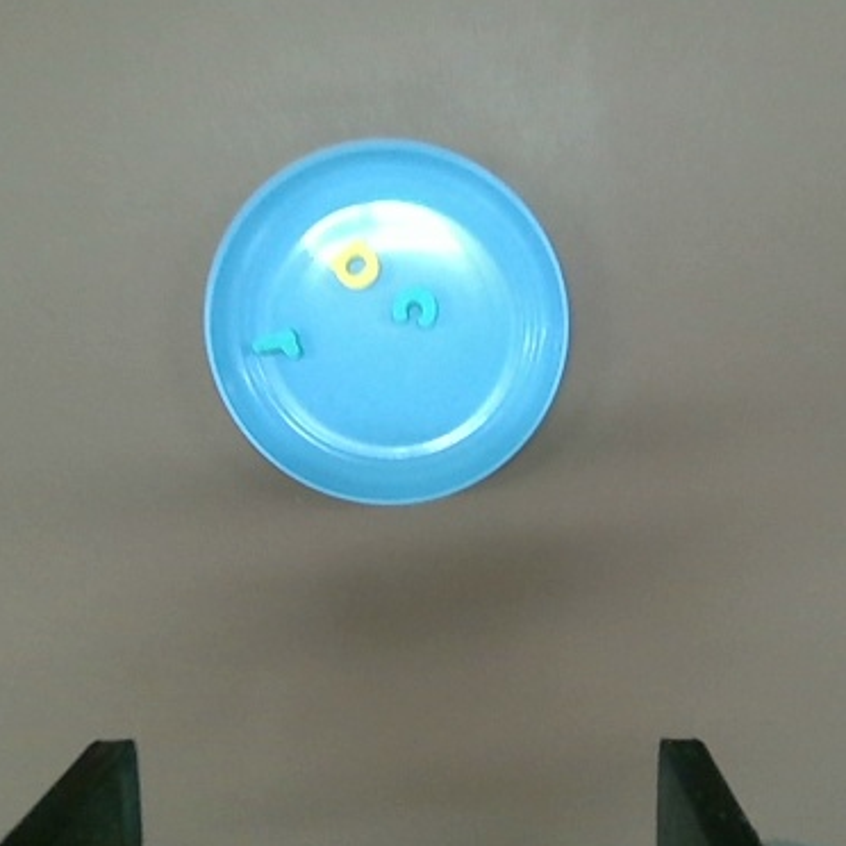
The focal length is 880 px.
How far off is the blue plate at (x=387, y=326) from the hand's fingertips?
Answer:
Estimated at 354 millimetres.
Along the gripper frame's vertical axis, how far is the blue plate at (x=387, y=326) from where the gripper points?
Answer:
It's 89 millimetres up.
